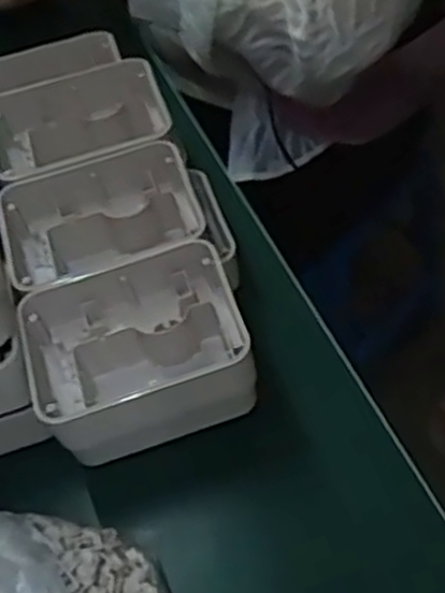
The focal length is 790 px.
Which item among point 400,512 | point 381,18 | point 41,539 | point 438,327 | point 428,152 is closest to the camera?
point 41,539

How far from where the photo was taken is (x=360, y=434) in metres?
0.573

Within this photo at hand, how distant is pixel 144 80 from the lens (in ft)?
2.023

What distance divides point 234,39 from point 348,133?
8.08 inches

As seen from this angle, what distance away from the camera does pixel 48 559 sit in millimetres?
428

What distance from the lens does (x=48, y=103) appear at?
23.91 inches

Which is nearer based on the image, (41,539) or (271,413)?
(41,539)

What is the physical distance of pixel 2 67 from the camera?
0.695 metres

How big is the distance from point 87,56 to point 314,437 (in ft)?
1.237

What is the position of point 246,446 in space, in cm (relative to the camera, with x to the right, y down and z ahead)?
(1.8, 10.9, 57.0)

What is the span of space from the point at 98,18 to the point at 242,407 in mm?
462

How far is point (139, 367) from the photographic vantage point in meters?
0.500

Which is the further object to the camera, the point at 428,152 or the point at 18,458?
the point at 428,152

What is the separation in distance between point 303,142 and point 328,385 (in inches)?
14.25

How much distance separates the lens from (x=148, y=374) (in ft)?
1.647

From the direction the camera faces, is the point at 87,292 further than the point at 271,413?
No

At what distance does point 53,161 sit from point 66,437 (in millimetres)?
204

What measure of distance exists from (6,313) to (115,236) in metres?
0.098

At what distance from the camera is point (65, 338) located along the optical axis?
526mm

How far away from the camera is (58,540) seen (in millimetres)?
441

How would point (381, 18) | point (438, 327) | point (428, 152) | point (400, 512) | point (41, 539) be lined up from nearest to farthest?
point (41, 539)
point (400, 512)
point (381, 18)
point (428, 152)
point (438, 327)

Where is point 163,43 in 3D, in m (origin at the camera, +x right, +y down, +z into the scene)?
(-0.059, -0.260, 0.842)

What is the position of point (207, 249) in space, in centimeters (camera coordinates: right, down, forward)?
(-0.9, -2.9, 50.7)
